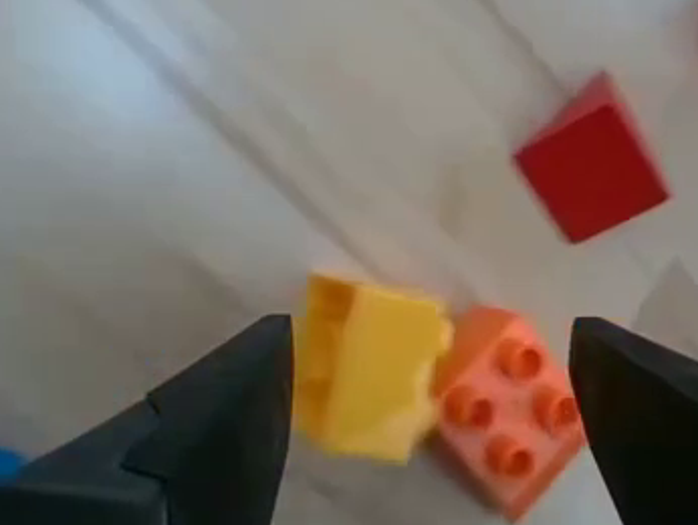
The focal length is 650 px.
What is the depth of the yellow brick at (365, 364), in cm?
12.0
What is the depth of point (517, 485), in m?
0.147
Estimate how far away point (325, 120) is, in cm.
15.1
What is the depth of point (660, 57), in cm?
18.8
